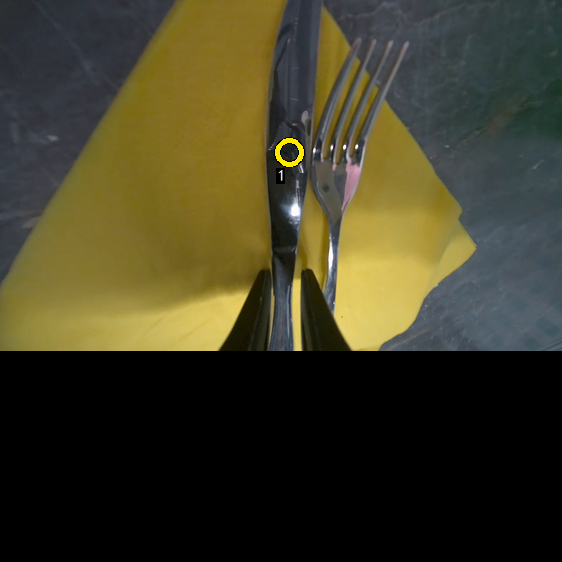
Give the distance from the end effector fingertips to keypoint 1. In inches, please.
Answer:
The gap between the jaw tips and keypoint 1 is about 2.4 in.
